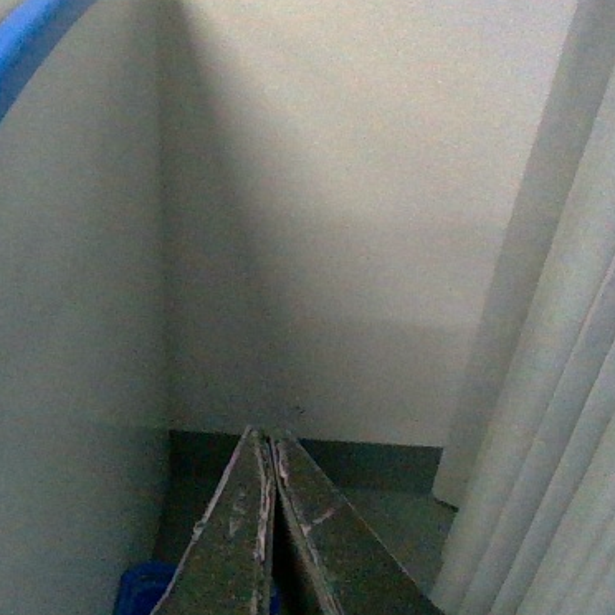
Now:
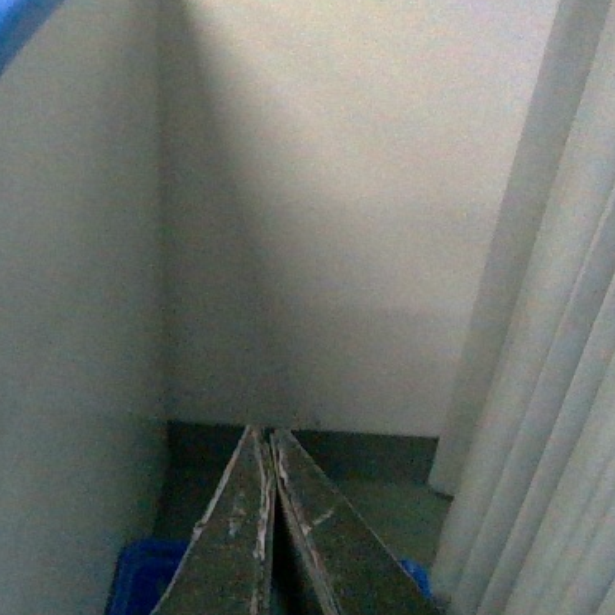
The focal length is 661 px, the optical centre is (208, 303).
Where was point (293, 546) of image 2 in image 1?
on the gripper
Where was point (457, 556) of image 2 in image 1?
[461, 570]
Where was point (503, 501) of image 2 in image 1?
[509, 523]
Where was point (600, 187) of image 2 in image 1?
out of view
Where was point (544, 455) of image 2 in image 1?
[552, 481]
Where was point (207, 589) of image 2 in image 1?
on the gripper
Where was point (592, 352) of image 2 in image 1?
[604, 384]
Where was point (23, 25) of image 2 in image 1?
[14, 74]
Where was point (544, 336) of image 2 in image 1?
[554, 363]
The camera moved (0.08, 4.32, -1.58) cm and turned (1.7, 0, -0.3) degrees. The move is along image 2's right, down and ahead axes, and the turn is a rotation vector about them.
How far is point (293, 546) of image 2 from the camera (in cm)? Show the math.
In image 1: it moves with the camera, so can't triangulate
Depth by eye ≈ 7.7 cm
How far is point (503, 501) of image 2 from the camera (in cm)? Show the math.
In image 1: (509, 523)
Lens distortion: small
Without the rotation = (509, 523) rotated by (-1.7, 0, 0.3) degrees = (511, 547)
Parallax in y = 547 - 501 = 46 px
Pixels from centre = 547 - 303 = 244 px
Depth = (focal length × move down - pixels from centre × move ahead) / parallax = (661 × 4.32 - 244 × (-1.58)) / 46 = (2855.52 - (-385.52)) / 46 = 3241.04 / 46 = 70.5 cm
